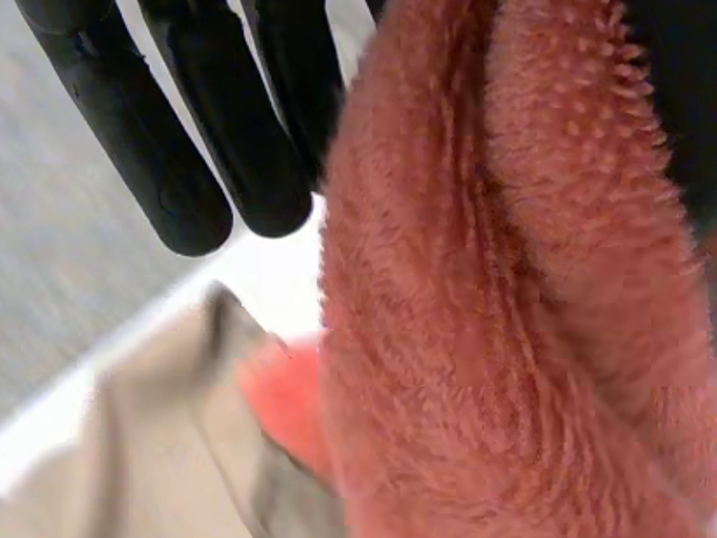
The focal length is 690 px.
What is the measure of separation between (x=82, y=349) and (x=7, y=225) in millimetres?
124

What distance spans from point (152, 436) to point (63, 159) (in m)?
0.323

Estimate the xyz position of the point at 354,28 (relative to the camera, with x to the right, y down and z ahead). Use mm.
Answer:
(-4, -218, 614)

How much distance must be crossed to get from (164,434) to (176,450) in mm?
14

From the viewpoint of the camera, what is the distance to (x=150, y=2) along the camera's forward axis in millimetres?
116

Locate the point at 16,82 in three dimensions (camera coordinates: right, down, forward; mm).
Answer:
(-260, -142, 519)

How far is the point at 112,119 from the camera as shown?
116mm

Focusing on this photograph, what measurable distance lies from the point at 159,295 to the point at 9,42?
234mm

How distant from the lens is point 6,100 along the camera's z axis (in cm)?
52.1

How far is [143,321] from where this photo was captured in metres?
0.600

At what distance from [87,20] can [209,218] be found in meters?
0.038

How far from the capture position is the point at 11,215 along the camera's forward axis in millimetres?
551

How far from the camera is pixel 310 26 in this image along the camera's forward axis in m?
0.130

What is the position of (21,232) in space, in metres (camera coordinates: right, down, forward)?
(-0.273, -0.030, 0.558)

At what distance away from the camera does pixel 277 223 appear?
13.2 centimetres

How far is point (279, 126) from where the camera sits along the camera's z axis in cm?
12.7

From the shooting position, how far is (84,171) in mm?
557
